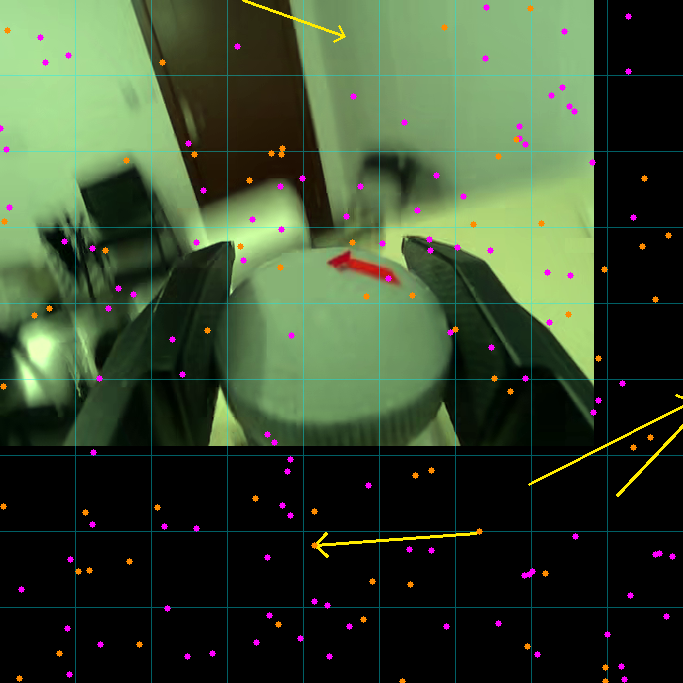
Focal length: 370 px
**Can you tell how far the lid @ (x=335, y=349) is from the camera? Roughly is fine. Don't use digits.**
seven centimetres

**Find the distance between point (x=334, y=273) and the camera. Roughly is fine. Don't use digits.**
eight centimetres

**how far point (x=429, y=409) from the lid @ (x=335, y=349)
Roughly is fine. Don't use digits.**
two centimetres

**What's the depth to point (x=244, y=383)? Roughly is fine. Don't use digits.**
seven centimetres

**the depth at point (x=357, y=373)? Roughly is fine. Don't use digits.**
six centimetres

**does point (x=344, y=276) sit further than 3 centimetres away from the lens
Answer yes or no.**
yes

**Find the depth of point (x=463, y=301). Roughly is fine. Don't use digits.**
seven centimetres

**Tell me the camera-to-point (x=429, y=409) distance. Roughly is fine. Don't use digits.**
six centimetres

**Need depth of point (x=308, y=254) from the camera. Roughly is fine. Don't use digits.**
nine centimetres

